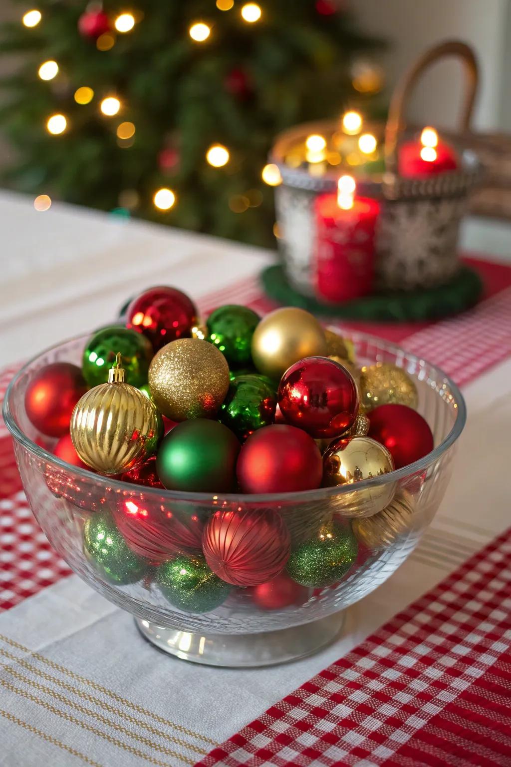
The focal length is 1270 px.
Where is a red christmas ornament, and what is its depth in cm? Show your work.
Pixel: (156, 528)
Opposite edges: (113, 511), (201, 548)
Apparent span = √((201 - 113)² + (548 - 511)²) = 95 px
Physical span ≈ 6.0 cm
Depth = focal length · physical span / apparent span = 1270 · 6.0 / 95 = 80.2 cm
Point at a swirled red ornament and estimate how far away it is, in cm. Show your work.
Pixel: (246, 545)
Opposite edges: (202, 545), (290, 546)
Apparent span = √((290 - 202)² + (546 - 545)²) = 88 px
Physical span ≈ 5.5 cm
Depth = focal length · physical span / apparent span = 1270 · 5.5 / 88 = 79.4 cm
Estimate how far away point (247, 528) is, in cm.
78.2
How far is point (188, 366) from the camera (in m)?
0.881
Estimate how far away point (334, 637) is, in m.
0.904
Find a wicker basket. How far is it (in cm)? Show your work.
Pixel: (399, 197)
Opposite edges: (291, 284), (477, 80)
Apparent span = √((477 - 291)² + (284 - 80)²) = 276 px
Physical span ≈ 32.9 cm
Depth = focal length · physical span / apparent span = 1270 · 32.9 / 276 = 151.4 cm
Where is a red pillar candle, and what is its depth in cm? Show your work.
Pixel: (345, 244)
Opposite edges: (342, 300), (348, 177)
Apparent span = √((348 - 342)² + (300 - 177)²) = 123 px
Physical span ≈ 14.5 cm
Depth = focal length · physical span / apparent span = 1270 · 14.5 / 123 = 149.7 cm
